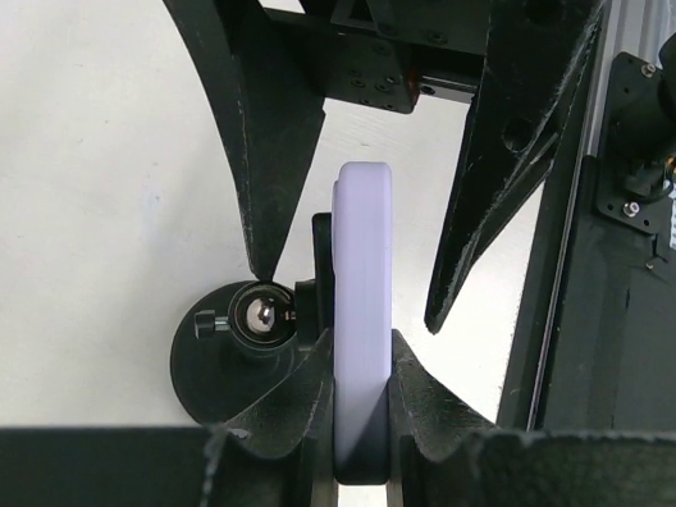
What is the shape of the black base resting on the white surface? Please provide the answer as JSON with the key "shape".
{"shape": "round"}
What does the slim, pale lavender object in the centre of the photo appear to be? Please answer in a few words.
A phone seen edge-on
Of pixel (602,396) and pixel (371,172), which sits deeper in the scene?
Pixel (602,396).
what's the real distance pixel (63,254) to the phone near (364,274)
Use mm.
310 mm.
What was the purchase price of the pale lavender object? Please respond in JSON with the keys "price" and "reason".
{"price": null, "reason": "The price cannot be determined from the photo."}
